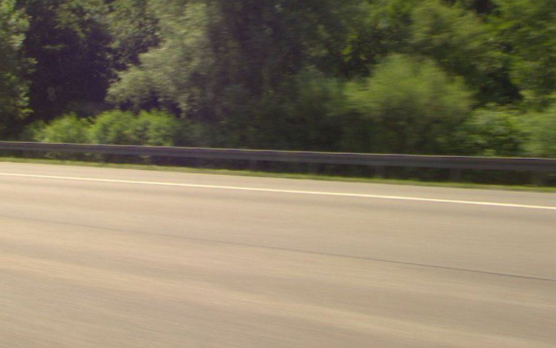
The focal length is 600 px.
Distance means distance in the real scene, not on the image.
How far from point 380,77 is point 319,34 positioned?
10.5m

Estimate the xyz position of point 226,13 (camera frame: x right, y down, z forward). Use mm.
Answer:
(-2236, -6777, 26106)

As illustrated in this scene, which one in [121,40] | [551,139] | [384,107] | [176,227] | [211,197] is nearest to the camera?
[176,227]

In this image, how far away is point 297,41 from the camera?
28.4m

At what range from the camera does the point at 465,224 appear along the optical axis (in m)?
9.51

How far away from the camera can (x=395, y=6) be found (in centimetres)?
4185

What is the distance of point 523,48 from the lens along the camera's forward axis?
25267 millimetres

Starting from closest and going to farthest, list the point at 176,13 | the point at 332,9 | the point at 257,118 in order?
1. the point at 257,118
2. the point at 332,9
3. the point at 176,13

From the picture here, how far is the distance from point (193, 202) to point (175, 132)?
15.6 metres

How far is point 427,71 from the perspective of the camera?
2241cm

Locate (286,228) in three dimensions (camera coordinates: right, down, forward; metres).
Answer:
(0.08, 0.70, 8.46)

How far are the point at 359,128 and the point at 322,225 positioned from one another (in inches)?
616

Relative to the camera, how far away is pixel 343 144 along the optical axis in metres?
24.2

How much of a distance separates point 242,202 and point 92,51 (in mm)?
40054

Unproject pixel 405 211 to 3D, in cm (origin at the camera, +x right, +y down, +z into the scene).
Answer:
(205, 57, 1070)

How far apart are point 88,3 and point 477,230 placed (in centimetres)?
4471

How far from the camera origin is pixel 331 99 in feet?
78.4

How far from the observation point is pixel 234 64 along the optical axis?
2708cm

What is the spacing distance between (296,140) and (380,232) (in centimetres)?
1637

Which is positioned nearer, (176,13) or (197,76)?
(197,76)

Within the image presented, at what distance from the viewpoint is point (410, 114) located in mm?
22870

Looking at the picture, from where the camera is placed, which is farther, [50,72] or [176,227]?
[50,72]

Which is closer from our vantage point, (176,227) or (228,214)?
(176,227)
